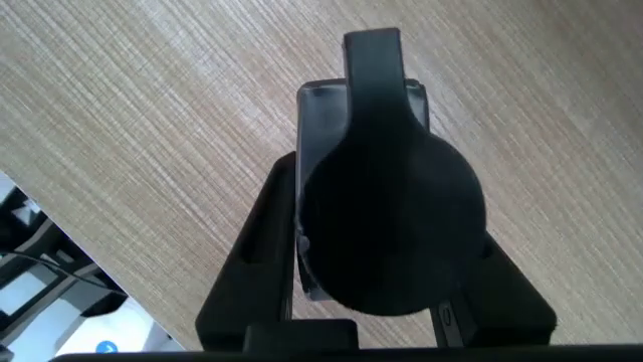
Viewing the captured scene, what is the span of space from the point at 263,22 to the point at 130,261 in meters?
0.16

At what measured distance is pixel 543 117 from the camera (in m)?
0.20

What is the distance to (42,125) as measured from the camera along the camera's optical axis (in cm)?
19.0

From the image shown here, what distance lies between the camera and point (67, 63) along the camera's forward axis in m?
0.19

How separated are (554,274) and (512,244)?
0.03m

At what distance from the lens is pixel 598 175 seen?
203 mm

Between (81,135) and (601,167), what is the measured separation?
1.029ft

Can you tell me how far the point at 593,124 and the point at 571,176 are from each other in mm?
34

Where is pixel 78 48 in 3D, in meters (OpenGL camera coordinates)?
(-0.137, 0.074, -0.185)

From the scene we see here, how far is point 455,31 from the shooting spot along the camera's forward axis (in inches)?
7.50

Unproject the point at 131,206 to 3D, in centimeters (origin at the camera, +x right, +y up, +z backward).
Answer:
(-11.3, -1.6, -19.6)

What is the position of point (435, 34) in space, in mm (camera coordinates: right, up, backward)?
(67, 84, -190)

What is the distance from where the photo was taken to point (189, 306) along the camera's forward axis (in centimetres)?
19.9

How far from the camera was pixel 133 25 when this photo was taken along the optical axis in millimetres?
185

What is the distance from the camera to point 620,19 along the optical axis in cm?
19.4

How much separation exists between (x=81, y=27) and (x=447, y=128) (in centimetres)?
21.7

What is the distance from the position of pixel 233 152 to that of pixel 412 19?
12.9 cm

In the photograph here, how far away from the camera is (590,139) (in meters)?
0.20
